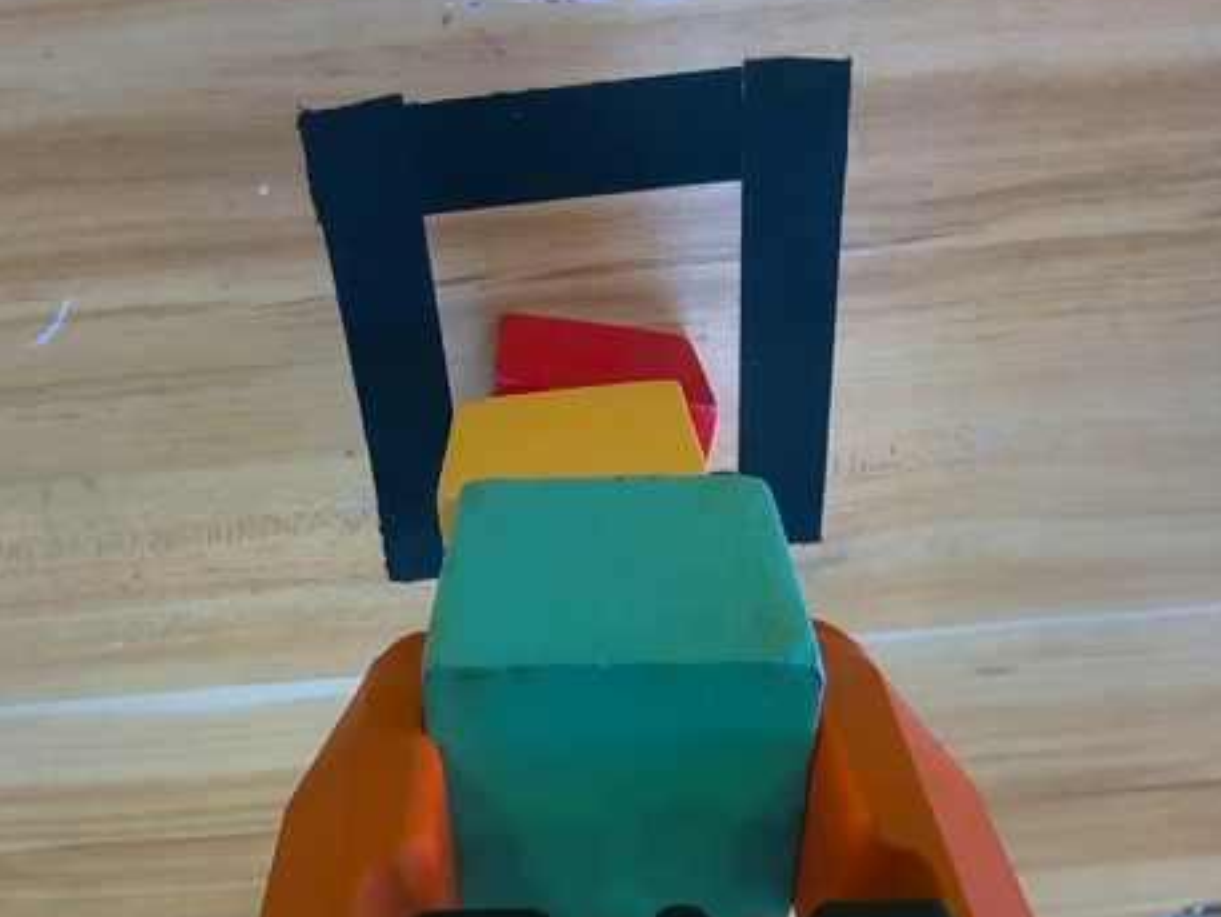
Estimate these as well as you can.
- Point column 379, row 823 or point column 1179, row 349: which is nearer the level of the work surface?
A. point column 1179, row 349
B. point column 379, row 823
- A. point column 1179, row 349
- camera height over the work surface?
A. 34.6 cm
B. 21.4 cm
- B. 21.4 cm
